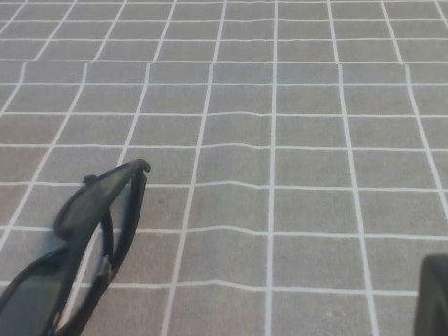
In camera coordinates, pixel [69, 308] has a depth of 11 in.
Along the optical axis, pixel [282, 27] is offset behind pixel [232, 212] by 7 in.
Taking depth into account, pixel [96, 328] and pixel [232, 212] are 4 in apart.
